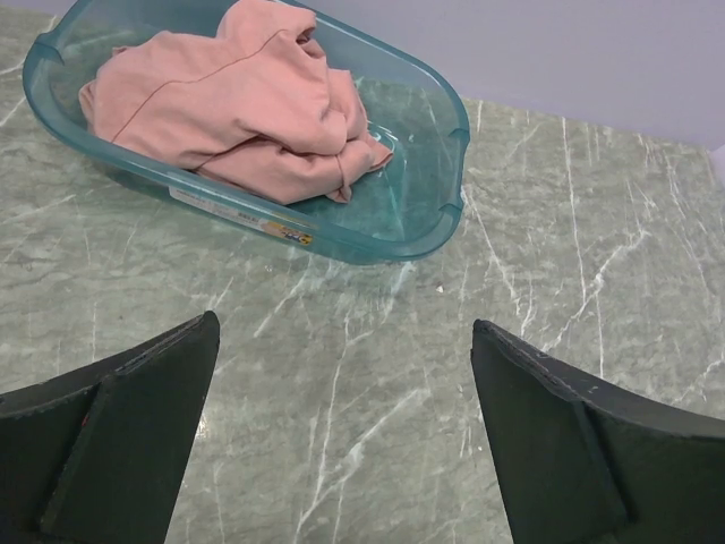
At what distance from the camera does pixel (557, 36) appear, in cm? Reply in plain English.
Relative to the camera, pixel (557, 36) sits at a depth of 55cm.
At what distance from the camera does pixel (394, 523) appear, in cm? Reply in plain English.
Relative to the camera, pixel (394, 523) sits at a depth of 36cm.
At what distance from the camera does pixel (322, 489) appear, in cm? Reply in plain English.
Relative to the camera, pixel (322, 489) sits at a depth of 35cm.
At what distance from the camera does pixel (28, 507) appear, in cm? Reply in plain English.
Relative to the camera, pixel (28, 507) sits at a depth of 7cm.
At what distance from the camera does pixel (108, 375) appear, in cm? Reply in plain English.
Relative to the camera, pixel (108, 375) sits at a depth of 9cm.
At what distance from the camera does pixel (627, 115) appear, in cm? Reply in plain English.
Relative to the camera, pixel (627, 115) sits at a depth of 69cm.
